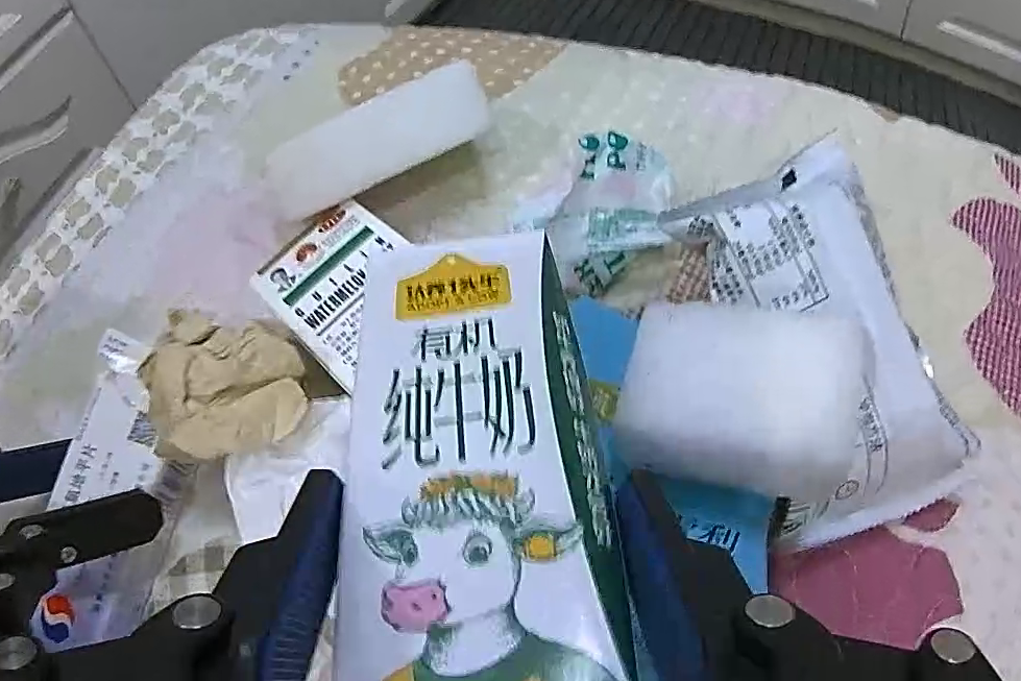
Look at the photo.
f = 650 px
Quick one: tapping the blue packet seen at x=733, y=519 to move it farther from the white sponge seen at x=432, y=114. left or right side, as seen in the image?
Left.
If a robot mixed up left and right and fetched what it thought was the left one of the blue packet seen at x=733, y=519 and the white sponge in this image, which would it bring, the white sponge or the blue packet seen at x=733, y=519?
The blue packet.
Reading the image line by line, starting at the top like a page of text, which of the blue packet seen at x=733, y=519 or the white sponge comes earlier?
The white sponge.
